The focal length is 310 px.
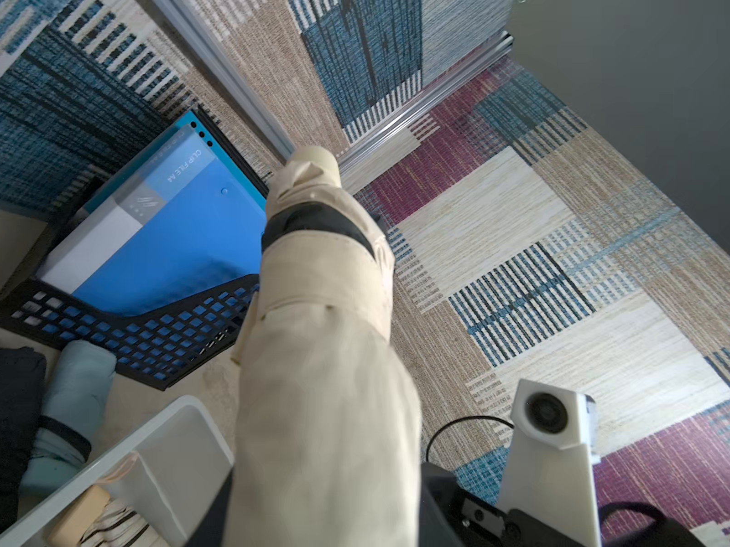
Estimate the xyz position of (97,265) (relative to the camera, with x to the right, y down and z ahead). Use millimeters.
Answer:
(-330, -8, 336)

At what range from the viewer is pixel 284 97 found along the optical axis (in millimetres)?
557

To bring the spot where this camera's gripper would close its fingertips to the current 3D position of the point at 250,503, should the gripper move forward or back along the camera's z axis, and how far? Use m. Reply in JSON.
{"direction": "back", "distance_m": 0.033}

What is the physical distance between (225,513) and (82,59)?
0.534 meters

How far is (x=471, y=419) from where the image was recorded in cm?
66.2

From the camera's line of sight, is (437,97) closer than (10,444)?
No

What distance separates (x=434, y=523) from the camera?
71 millimetres

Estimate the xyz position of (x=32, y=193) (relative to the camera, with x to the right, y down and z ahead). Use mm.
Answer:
(-539, -121, 423)

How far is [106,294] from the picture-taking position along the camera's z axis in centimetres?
35.9

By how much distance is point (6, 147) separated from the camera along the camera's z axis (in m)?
0.359

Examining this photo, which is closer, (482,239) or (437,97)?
(482,239)

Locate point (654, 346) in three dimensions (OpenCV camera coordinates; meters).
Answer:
(0.500, 0.118, 0.616)

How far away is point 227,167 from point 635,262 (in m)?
0.733

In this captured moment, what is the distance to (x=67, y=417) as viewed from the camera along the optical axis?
0.305m

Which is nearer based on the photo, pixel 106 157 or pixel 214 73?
pixel 214 73

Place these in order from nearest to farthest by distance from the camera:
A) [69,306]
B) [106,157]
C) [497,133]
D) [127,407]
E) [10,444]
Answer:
[10,444]
[69,306]
[127,407]
[106,157]
[497,133]

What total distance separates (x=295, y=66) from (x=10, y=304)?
0.517 m

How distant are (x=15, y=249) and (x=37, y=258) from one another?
0.333 feet

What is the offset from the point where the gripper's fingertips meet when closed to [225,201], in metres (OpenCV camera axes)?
(-0.181, -0.142, 0.304)

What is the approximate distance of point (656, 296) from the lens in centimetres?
62.2

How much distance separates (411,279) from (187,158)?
524mm

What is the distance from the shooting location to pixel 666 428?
0.597 meters

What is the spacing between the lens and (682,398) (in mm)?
601

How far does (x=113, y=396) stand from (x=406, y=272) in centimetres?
59.3

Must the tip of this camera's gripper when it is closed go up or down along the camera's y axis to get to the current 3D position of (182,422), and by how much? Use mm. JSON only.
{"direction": "down", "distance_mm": 120}

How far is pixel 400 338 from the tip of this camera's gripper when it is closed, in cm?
64.1

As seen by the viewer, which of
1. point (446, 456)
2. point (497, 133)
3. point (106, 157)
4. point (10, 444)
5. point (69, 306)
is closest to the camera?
point (10, 444)
